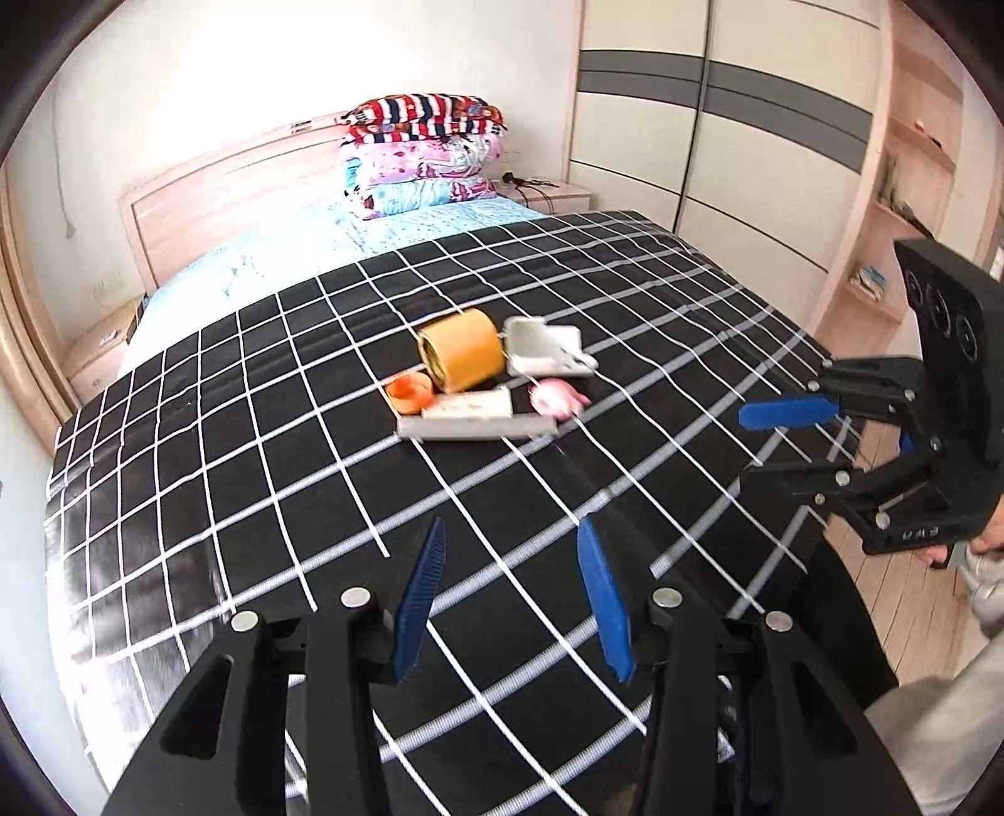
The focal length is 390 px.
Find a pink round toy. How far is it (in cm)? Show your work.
Position in the image: (555, 398)
Endpoints: (534, 384), (576, 415)
Apparent size = √((576 − 534)² + (415 − 384)²) = 52 px
Actual size ≈ 3.2 cm
Distance from the camera = focal length × actual size / apparent size = 390 × 3.2 / 52 = 24.0 cm
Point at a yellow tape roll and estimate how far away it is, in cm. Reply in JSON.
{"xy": [462, 347], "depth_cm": 22.9}
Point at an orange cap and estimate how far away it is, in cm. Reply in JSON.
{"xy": [408, 390], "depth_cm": 24.2}
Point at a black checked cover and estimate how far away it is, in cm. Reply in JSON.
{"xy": [264, 488], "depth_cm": 19.8}
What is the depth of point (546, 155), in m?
1.86
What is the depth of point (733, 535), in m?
0.20
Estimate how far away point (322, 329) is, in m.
0.30
